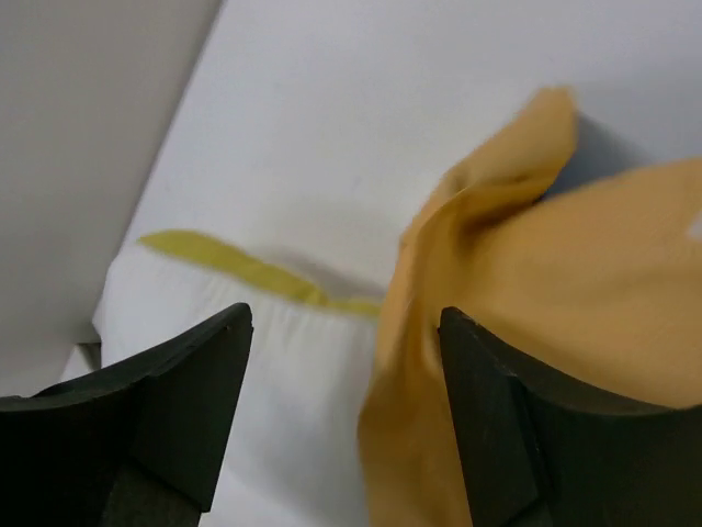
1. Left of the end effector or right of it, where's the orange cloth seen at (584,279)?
Right.
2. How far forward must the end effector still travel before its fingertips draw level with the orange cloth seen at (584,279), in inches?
Approx. 1.8 inches.
